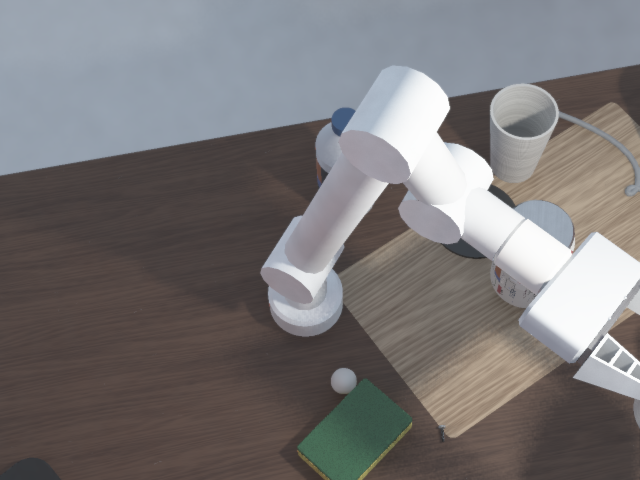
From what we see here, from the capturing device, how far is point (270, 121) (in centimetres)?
239.5

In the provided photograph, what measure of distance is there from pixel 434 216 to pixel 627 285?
0.179 meters

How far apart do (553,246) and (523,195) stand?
357mm

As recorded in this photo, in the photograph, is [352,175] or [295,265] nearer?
[352,175]

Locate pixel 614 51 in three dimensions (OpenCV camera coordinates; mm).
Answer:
(625, -400, 2457)

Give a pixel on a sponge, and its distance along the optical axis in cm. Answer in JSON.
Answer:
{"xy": [355, 434], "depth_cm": 119.6}

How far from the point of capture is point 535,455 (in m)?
1.206

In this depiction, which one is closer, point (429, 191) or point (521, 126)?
point (429, 191)

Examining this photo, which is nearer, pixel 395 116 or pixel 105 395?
pixel 395 116

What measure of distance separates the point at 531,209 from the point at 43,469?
57.7 centimetres

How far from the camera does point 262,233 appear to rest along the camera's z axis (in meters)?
1.340

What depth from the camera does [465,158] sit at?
3.368ft

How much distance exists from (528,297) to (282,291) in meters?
0.270

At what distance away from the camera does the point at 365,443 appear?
119.2cm

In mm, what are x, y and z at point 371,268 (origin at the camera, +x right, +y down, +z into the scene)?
(58, 32, 1314)

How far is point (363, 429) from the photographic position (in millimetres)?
1199

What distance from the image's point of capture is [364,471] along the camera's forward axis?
3.871ft

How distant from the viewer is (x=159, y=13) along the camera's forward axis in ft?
8.332
